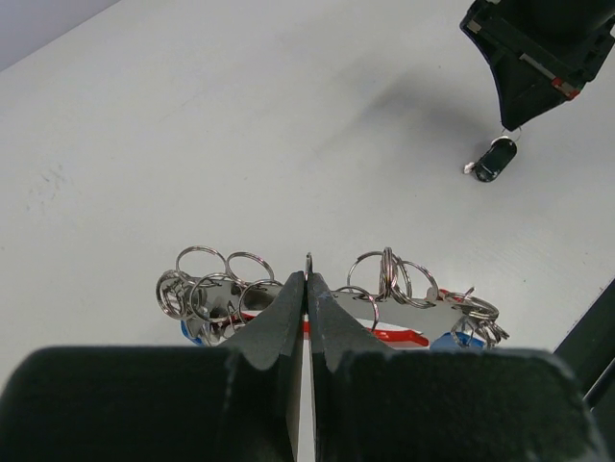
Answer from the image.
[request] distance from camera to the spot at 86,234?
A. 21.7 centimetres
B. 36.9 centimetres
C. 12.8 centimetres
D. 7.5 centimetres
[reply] B.
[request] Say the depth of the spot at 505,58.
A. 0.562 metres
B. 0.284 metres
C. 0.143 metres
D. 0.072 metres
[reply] B.
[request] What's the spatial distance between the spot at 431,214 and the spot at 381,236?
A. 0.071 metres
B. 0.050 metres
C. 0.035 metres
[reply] B.
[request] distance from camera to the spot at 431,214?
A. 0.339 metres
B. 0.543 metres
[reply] A.
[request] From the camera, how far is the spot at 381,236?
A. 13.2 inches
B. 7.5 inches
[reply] A.
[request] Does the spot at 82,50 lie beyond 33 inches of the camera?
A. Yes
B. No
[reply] B.
